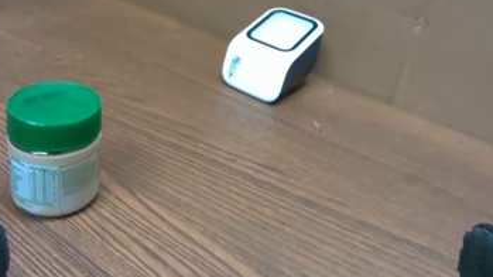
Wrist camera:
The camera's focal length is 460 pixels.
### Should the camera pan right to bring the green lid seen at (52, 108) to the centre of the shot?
No

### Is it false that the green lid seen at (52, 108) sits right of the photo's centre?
Yes

